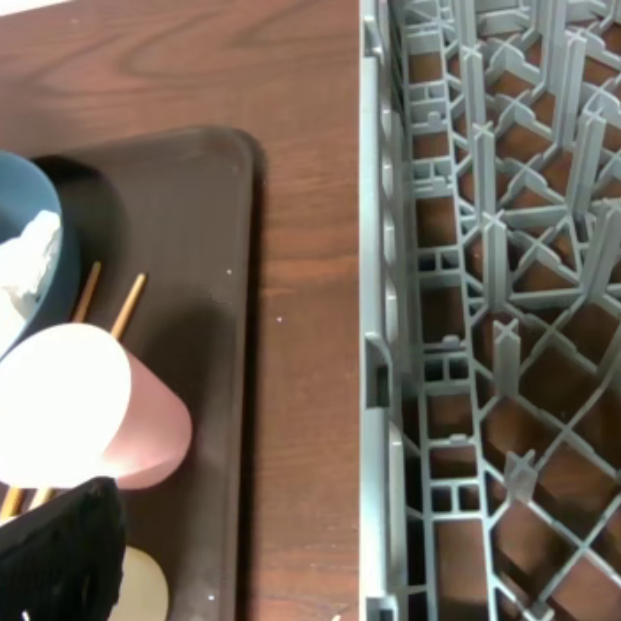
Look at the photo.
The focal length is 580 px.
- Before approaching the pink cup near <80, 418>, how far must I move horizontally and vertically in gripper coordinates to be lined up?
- It's 14.2 cm to the left and 7.6 cm down.
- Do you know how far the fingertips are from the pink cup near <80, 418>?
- Distance is 21.3 cm.
